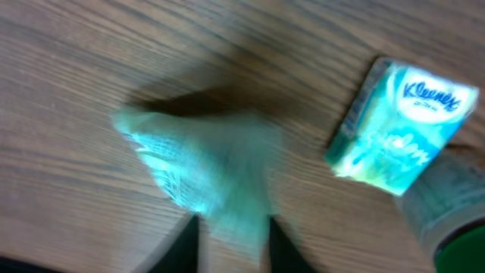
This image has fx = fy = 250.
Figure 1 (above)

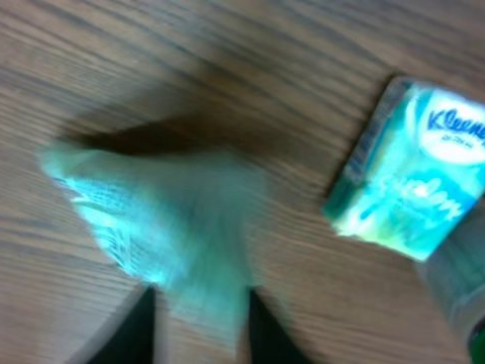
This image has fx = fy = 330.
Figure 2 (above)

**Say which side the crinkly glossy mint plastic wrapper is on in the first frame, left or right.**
right

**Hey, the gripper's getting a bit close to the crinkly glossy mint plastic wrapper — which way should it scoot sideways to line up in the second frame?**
right

